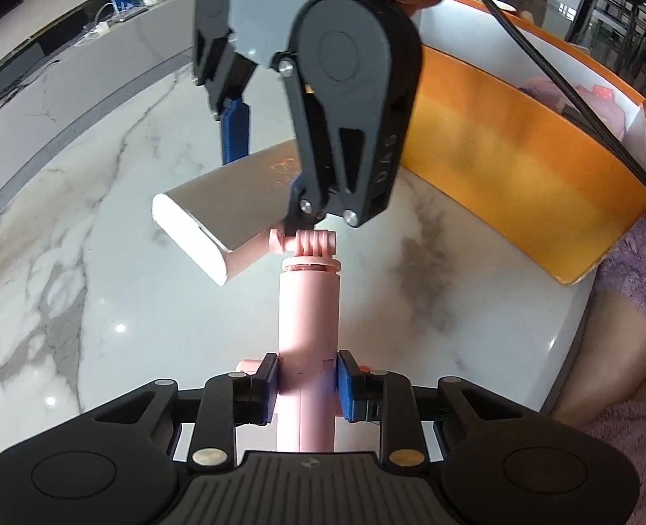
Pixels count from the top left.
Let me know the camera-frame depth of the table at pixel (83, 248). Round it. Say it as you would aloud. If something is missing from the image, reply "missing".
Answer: twenty-seven centimetres
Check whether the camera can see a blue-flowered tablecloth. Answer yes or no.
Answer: no
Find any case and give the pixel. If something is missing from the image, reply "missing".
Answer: (228, 208)
